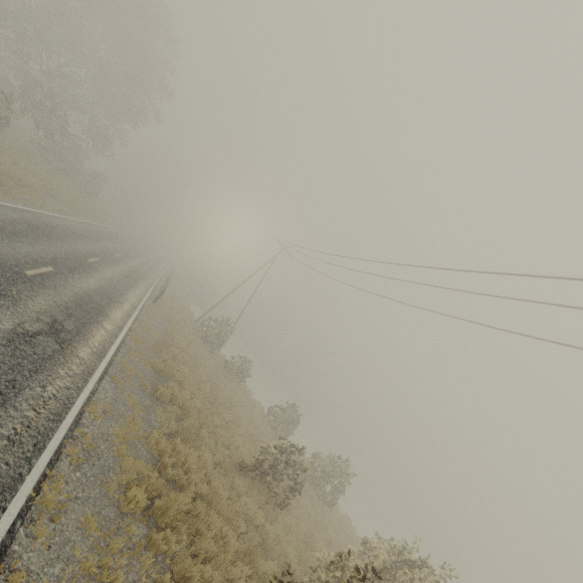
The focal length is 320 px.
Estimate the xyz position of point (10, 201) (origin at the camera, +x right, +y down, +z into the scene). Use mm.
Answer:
(-13491, -4300, 15030)

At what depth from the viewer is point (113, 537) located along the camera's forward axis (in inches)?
226

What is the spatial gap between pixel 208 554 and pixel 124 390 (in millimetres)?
5318

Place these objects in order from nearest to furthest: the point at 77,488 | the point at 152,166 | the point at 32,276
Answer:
the point at 77,488 → the point at 32,276 → the point at 152,166

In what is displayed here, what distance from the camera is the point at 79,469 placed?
6.37 meters

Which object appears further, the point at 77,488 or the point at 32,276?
the point at 32,276

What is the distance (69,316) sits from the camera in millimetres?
10454

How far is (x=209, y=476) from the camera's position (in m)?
10.5

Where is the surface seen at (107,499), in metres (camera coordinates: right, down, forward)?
(-3.71, 4.16, 6.39)

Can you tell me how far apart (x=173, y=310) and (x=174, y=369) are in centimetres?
1289

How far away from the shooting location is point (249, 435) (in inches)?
656

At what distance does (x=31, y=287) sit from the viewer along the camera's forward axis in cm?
972

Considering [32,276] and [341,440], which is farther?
[341,440]

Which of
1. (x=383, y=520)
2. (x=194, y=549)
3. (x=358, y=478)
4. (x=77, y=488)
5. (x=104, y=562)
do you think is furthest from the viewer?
(x=358, y=478)

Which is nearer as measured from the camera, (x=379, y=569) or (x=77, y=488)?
(x=379, y=569)

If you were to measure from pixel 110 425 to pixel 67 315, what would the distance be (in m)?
4.34

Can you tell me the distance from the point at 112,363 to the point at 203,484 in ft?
16.4

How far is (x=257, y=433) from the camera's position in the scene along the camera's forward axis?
18609mm

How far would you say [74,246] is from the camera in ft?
55.7

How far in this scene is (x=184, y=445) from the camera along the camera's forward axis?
9.43 meters

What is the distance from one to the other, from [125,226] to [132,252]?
18523 millimetres
